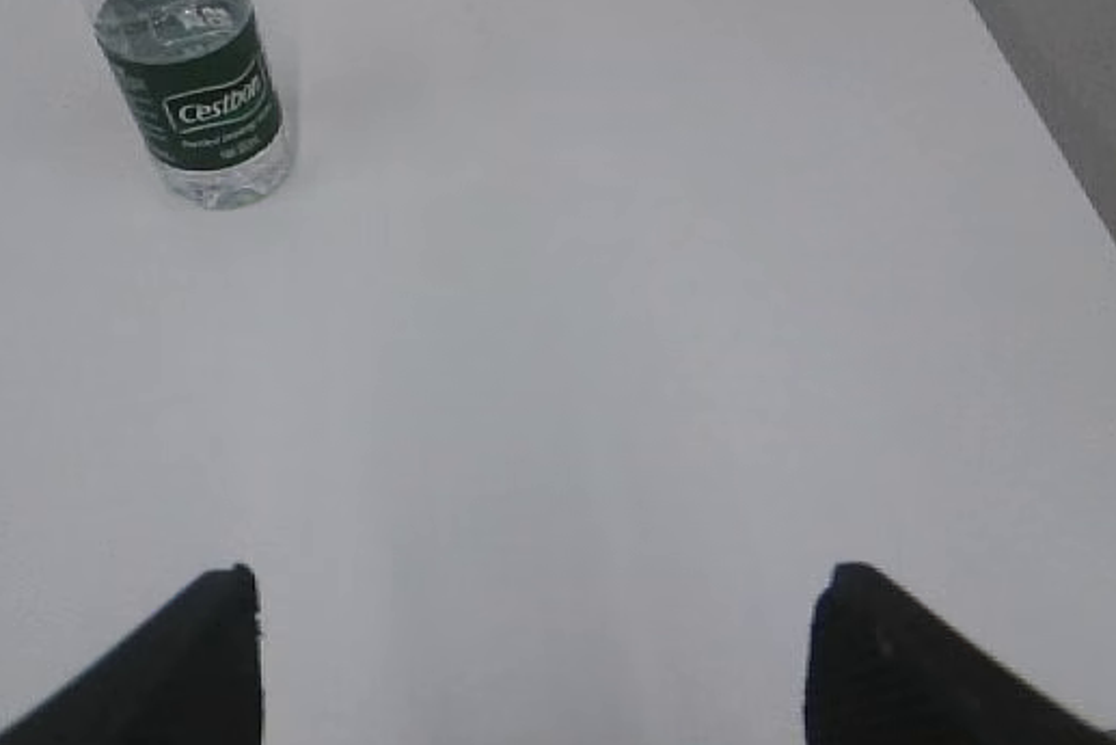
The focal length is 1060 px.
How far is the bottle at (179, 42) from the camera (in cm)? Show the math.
Physical size: about 5.8 cm
Endpoints: (113, 73), (256, 7)
Apparent size = sqrt((256 - 113)^2 + (73 - 7)^2) = 157 px
Distance from the camera = focal length * physical size / apparent size = 1060 * 5.8 / 157 = 39.2 cm
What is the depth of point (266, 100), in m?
0.422
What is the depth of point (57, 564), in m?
0.358
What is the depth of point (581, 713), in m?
0.329
